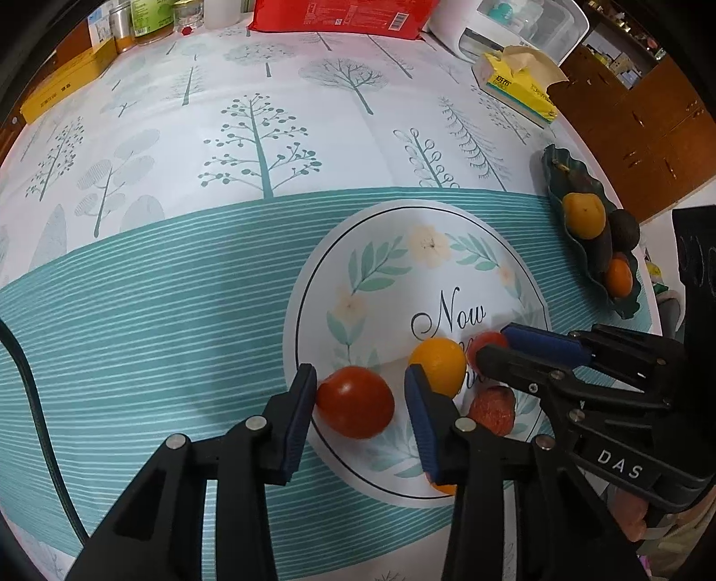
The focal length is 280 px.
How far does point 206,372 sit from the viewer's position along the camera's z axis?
0.394 feet

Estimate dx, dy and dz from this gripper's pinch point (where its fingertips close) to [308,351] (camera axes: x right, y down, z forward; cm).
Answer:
(-2.4, -1.0, 0.6)

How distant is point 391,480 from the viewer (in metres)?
0.128

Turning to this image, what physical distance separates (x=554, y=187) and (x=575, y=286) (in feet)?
0.347

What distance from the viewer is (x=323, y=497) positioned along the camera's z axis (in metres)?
0.117

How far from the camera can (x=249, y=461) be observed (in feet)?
0.199

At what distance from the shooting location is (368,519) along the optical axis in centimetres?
11.8

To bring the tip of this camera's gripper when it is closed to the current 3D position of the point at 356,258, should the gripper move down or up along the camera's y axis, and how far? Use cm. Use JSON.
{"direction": "up", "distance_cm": 6.0}

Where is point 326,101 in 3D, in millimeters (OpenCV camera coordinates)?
(-26, -176, 193)

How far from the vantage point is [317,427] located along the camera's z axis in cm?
12.7

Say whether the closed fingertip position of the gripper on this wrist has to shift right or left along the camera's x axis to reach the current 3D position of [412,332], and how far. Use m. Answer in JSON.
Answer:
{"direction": "right", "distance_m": 0.032}

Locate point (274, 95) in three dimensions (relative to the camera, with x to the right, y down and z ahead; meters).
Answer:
(-0.071, -0.181, 0.182)

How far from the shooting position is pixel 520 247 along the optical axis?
20.0 centimetres

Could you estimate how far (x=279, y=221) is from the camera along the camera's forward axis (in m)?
0.152

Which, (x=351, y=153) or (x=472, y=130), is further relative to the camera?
(x=472, y=130)

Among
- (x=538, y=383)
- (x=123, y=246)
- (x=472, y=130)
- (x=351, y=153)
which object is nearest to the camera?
(x=538, y=383)

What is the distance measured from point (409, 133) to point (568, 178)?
0.223 meters

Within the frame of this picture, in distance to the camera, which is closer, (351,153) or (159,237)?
(159,237)

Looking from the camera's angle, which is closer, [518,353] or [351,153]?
[518,353]

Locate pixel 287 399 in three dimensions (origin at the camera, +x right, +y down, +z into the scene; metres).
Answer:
(-0.024, 0.035, 0.092)

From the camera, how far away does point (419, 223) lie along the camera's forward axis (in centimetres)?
17.6

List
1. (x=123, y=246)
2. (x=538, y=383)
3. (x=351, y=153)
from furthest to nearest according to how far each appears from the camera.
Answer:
(x=351, y=153) > (x=123, y=246) > (x=538, y=383)

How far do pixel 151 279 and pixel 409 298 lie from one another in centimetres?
15.1

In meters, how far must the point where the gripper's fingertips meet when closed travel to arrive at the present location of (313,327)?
0.033

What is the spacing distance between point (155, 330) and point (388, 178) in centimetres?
17.7

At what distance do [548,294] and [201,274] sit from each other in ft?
0.843

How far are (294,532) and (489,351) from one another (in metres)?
0.143
